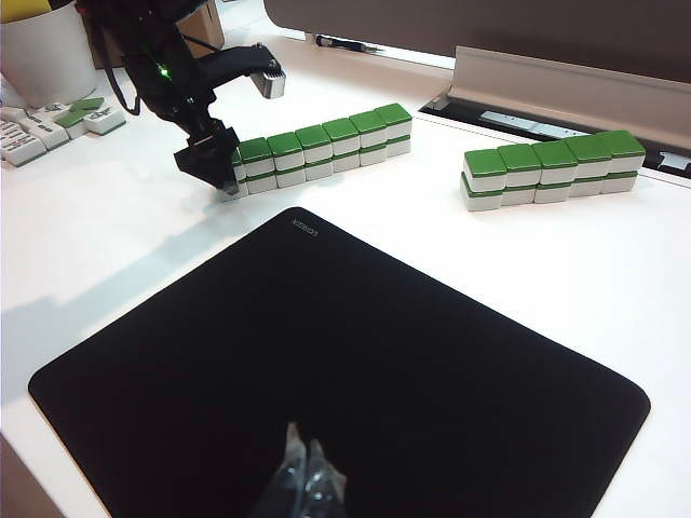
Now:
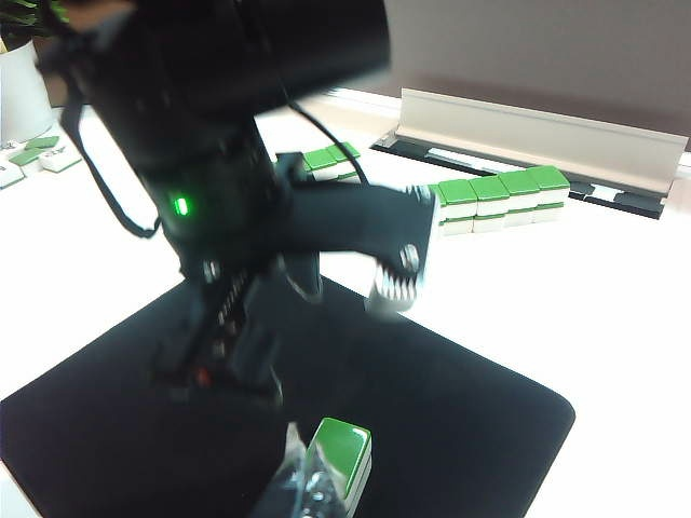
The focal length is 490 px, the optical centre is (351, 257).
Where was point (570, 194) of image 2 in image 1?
[645, 163]
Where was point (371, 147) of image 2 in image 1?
[422, 110]
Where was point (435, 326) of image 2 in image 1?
[492, 302]
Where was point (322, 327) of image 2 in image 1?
[370, 300]
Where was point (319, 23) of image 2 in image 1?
moved
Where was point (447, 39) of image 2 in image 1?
out of view
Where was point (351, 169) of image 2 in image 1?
[400, 134]
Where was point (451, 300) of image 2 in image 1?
[510, 275]
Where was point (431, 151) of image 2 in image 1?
[484, 115]
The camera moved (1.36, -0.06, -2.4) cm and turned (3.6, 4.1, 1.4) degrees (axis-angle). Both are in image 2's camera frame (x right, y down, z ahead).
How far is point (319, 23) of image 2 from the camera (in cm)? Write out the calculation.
In image 1: it moved, so can't triangulate
Depth ≈ 17.1 cm
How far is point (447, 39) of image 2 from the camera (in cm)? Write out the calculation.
In image 1: out of view, so can't triangulate
Depth ≈ 67.0 cm
